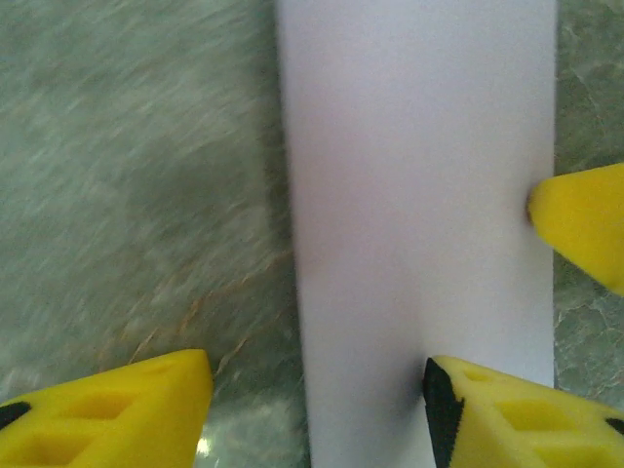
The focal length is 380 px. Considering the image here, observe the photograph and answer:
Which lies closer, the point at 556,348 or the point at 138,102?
the point at 138,102

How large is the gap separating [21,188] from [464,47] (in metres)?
0.114

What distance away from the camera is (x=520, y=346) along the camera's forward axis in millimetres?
124

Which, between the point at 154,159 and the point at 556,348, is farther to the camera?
the point at 556,348

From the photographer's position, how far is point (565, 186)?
0.103 meters

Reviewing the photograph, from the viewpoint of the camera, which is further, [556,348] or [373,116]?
[556,348]

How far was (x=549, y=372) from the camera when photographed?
0.425ft

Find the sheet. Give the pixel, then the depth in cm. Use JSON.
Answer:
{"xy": [419, 195], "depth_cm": 10.6}

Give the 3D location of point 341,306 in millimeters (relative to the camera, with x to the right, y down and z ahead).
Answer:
(9, 19, 104)

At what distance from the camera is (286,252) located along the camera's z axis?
0.319 feet

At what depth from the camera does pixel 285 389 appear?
0.334ft

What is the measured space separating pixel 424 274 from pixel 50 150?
0.318 feet

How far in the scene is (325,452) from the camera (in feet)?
0.352

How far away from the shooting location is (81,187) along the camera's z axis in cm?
8.2

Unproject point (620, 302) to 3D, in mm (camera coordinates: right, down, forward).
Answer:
(113, 24, 137)

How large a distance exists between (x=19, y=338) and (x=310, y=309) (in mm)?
66

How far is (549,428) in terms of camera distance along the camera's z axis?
0.068m

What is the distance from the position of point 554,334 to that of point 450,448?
3.03 inches
